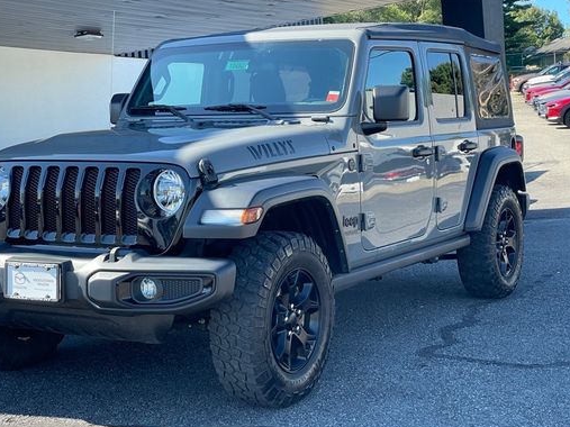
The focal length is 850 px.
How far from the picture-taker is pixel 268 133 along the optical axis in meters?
4.59

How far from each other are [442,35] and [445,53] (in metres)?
0.14

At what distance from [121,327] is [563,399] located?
232 cm

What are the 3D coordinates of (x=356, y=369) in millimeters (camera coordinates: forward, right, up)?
(5121, 429, -930)

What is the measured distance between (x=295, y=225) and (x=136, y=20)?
9.23 metres

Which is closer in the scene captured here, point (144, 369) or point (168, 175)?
point (168, 175)

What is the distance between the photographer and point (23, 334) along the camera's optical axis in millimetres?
5136

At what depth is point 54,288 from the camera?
4.03 m

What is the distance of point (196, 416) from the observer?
438 centimetres

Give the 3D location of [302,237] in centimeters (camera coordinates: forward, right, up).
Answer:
(449, 9, -13)

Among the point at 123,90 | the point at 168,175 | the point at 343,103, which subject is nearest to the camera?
the point at 168,175

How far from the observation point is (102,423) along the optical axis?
170 inches

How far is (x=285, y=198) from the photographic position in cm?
425

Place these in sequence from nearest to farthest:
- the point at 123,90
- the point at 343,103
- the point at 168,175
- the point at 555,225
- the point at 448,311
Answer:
the point at 168,175 → the point at 343,103 → the point at 448,311 → the point at 555,225 → the point at 123,90

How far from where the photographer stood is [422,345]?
5635 millimetres

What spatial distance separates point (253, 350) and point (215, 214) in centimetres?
69

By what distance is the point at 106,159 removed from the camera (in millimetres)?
4163

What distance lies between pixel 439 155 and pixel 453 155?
0.27 meters

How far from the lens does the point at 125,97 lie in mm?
5842

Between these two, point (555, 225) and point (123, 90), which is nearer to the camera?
point (555, 225)

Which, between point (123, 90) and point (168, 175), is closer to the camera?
point (168, 175)

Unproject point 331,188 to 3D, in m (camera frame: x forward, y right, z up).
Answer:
(4.81, 0.26, 0.14)

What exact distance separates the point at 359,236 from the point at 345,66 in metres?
1.06
